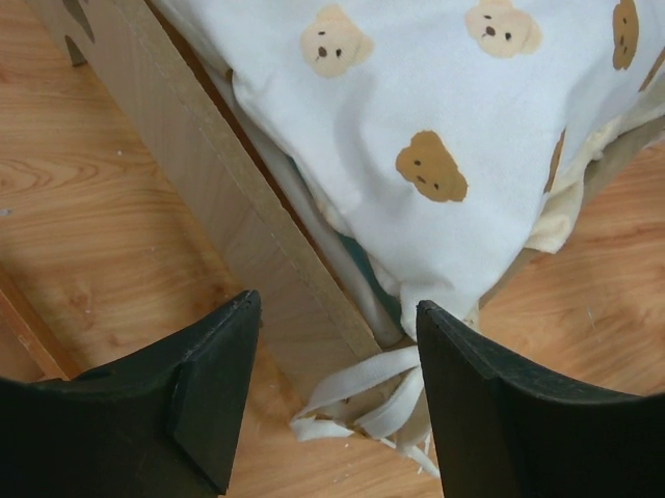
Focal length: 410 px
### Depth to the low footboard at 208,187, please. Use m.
Around 0.210 meters.

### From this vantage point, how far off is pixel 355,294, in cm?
Around 24.1 centimeters.

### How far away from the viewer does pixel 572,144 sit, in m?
Around 0.227 meters.

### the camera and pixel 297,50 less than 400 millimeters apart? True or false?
True.

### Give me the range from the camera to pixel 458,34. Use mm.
Around 191 millimeters.

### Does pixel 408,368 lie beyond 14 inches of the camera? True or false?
False.

